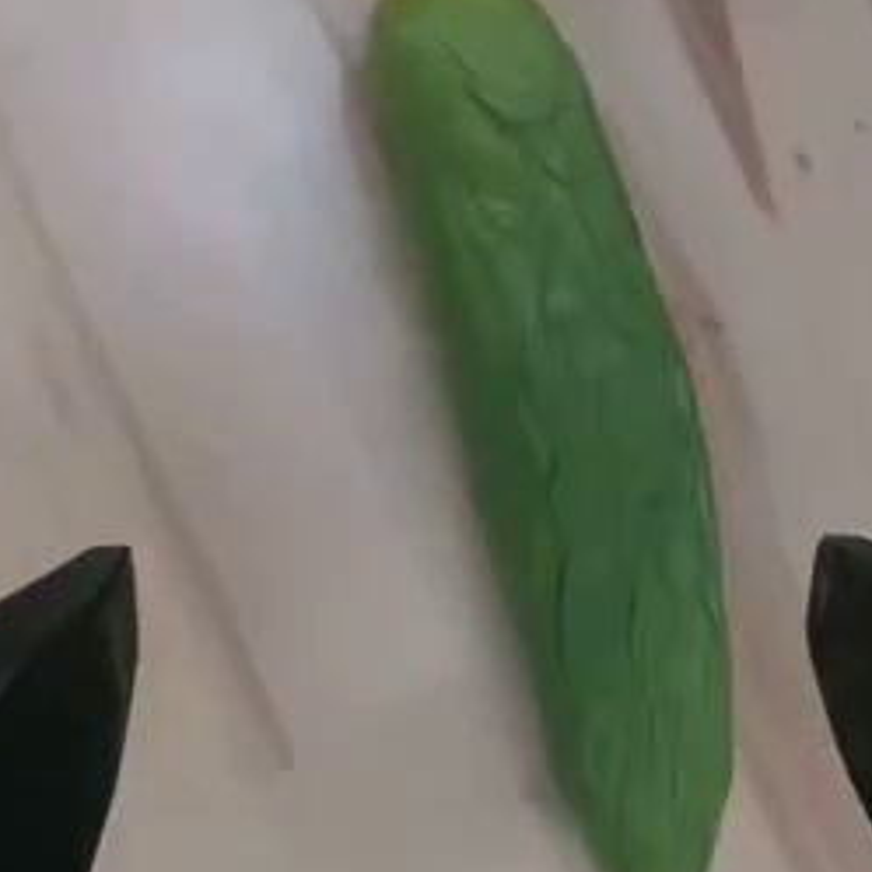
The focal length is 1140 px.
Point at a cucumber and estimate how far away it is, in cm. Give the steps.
Location: (569, 393)
Edge pixels: (469, 462), (695, 401)
Span in pixels = √((695 - 469)² + (462 - 401)²) = 234 px
Actual span ≈ 3.9 cm
Distance from the camera = focal length × actual span / span in pixels = 1140 × 3.9 / 234 = 19.0 cm
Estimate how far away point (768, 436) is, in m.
0.226
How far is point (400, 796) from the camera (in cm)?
21.5
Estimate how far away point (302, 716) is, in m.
0.211
